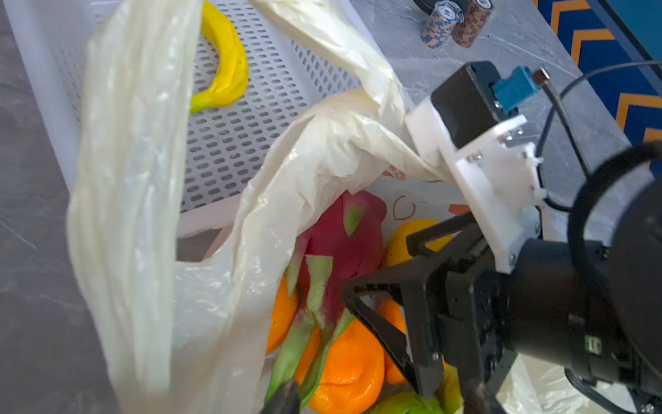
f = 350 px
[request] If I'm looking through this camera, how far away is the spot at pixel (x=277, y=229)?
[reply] I'd estimate 0.18 m.
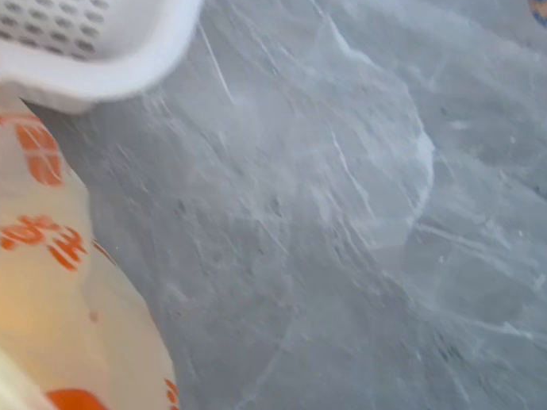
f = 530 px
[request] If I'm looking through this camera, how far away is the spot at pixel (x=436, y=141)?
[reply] I'd estimate 0.36 m.
